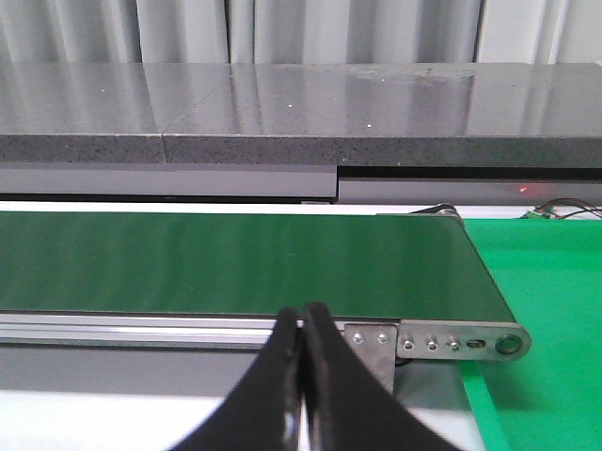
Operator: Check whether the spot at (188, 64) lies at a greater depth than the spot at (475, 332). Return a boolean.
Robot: true
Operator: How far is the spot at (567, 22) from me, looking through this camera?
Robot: 1028 millimetres
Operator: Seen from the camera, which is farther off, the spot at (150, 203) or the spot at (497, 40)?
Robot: the spot at (497, 40)
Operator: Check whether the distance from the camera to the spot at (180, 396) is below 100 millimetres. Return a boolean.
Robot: false
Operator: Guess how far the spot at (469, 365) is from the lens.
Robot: 311 millimetres
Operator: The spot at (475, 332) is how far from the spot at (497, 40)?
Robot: 952 millimetres
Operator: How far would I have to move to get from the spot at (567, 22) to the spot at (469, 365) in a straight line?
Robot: 1009 millimetres
